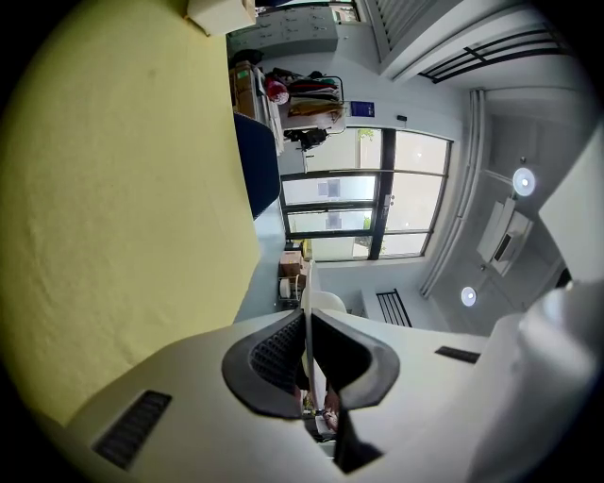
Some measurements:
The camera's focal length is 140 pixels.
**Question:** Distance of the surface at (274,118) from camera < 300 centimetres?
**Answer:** Yes.

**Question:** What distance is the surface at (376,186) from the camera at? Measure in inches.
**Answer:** I'd estimate 120.3 inches.

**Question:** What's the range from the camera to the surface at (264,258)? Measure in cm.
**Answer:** That's 242.6 centimetres.

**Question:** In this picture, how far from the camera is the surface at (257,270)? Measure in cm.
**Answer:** Estimated at 210.5 centimetres.

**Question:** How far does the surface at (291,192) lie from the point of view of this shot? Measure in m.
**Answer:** About 3.288 metres.

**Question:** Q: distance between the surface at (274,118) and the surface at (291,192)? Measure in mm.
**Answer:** Around 1894 millimetres.

